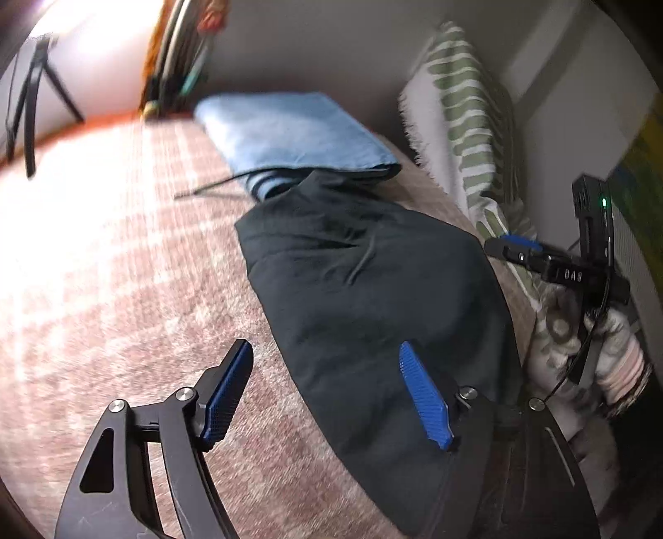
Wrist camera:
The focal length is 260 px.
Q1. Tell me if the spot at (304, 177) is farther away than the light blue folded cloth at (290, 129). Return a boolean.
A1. false

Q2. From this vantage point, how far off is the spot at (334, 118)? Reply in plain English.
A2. I'd say 35.4 cm.

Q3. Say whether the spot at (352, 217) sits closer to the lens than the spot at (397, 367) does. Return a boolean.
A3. false

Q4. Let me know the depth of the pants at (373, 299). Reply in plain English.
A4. I'd estimate 18.3 cm.

